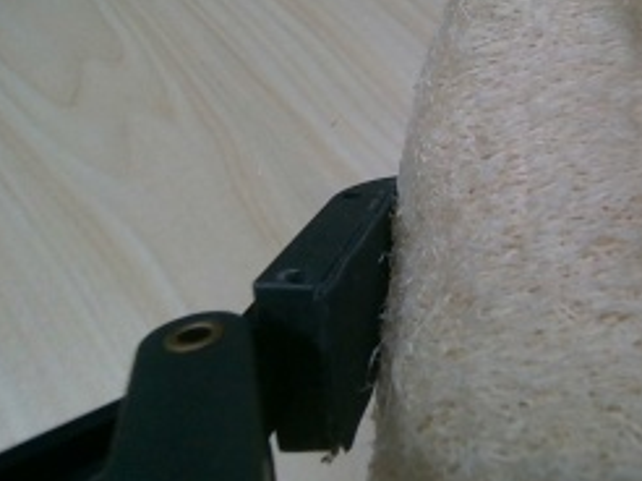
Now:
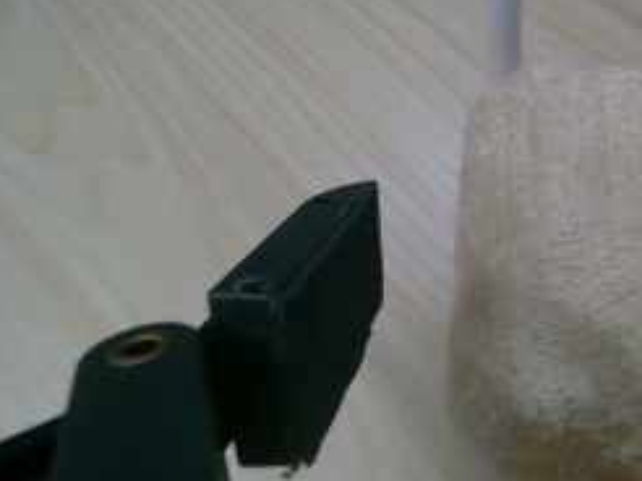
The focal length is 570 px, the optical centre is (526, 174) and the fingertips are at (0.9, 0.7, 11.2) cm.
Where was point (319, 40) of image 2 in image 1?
[341, 5]
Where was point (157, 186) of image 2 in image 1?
[184, 140]
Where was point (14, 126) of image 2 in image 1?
[43, 80]
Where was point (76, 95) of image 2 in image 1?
[104, 52]
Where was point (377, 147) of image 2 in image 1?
[398, 108]
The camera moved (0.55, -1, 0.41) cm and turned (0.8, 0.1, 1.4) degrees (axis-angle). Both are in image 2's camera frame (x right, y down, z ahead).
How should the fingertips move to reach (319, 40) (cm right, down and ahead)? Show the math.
Same point in image 1: (341, 5)
Lens distortion: small
With the camera's turn undone = (341, 5) rotated by (-0.8, -0.1, -1.4) degrees = (337, 18)
Parallax in y = 18 - 40 = -22 px
Pixels from centre = 18 - 174 = -156 px
Depth = (focal length * move down - pixels from centre * move ahead) / parallax = (570 * (-1) - (-156) * 0.41) / (-22) = (-570 - (-63.96)) / (-22) = -506.04 / (-22) = 23.0 cm
Right of the camera = (x - centre x) * depth / focal length = (319 - 526) * 23.0 / 570 = -8.4 cm
Down from the camera = (y - centre y) * depth / focal length = (40 - 174) * 23.0 / 570 = -5.4 cm
Offset = (right, down, depth) - fingertips = (-8.4, -5.4, 23.0) - (0.9, 0.7, 11.2) = (-9.3, -6.1, 11.8) cm
Between the fingers? no
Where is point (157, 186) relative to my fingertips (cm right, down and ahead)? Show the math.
Same point in image 1: (184, 140)
Lens distortion: small
With the camera's turn undone = (184, 140) rotated by (-0.8, -0.1, -1.4) degrees = (182, 156)
Parallax in y = 156 - 186 = -30 px
Pixels from centre = 156 - 174 = -18 px
Depth = (focal length * move down - pixels from centre * move ahead) / parallax = (570 * (-1) - (-18) * 0.41) / (-30) = (-570 - (-7.38)) / (-30) = -562.62 / (-30) = 18.8 cm
Right of the camera = (x - centre x) * depth / focal length = (157 - 526) * 18.8 / 570 = -12.2 cm
Down from the camera = (y - centre y) * depth / focal length = (186 - 174) * 18.8 / 570 = 0.4 cm
Offset = (right, down, depth) - fingertips = (-12.2, 0.4, 18.8) - (0.9, 0.7, 11.2) = (-13.1, -0.3, 7.6) cm
Between the fingers? no
